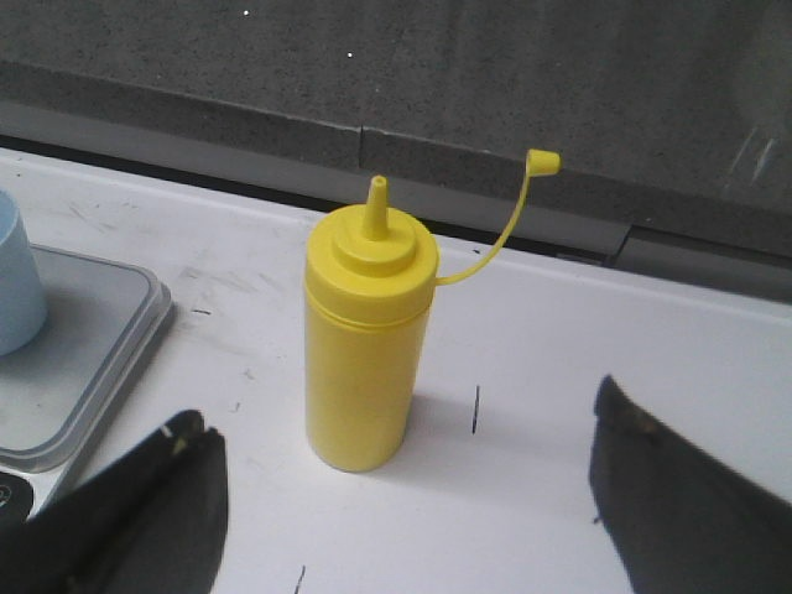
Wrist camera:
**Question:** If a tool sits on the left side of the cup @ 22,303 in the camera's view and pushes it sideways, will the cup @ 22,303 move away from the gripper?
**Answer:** No.

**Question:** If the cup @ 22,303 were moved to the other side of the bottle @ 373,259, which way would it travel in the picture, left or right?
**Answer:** Right.

